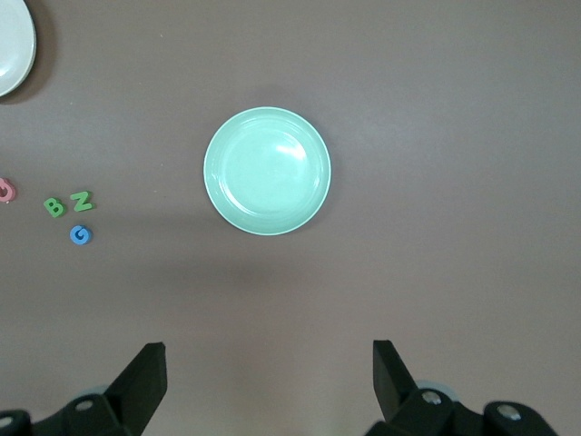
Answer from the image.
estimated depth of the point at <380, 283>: 591mm.
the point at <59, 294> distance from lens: 614mm.
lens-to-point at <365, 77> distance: 545mm.
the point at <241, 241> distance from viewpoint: 588mm.
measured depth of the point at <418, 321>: 599mm.
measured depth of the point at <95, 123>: 568mm.
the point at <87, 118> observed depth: 567mm.
